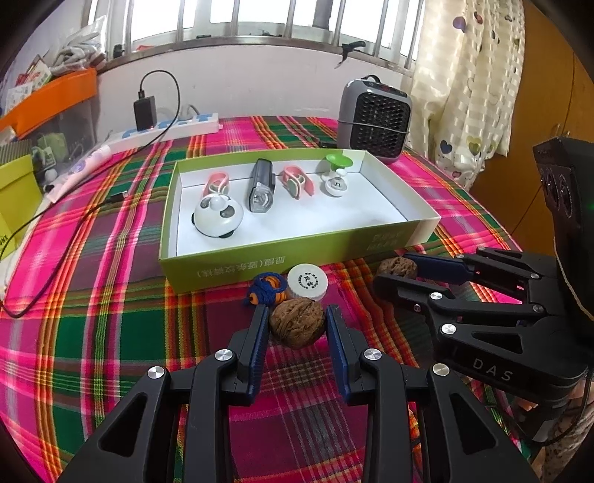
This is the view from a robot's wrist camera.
Straight-line distance, the green box at column 297, row 260 to the panda-face gadget at column 217, row 220?
1: 2.9 inches
2: 5.2 inches
3: 1.6 inches
Answer:
1
For the grey fan heater at column 375, row 121 and the black bike light at column 262, row 186, whose distance to the camera is larger?
1: the grey fan heater
2: the black bike light
Answer:
1
Tell me the distance from the viewpoint to the white bottle cap at column 307, row 281.
1: 2.9 inches
2: 5.7 inches
Answer:
2
Can you tell how far the brown walnut at column 296, row 322 is from the camera?
1: 4.2 inches
2: 8.6 inches
Answer:
1
